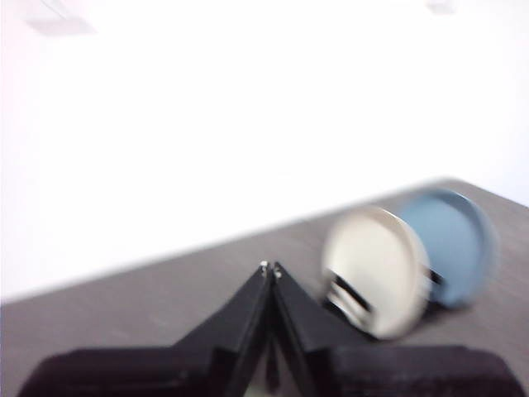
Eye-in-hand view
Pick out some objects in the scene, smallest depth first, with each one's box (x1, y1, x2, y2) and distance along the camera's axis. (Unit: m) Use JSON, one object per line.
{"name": "white plate", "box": [323, 207, 431, 339], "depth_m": 0.639}
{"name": "blue plate", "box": [400, 189, 497, 307], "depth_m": 0.663}

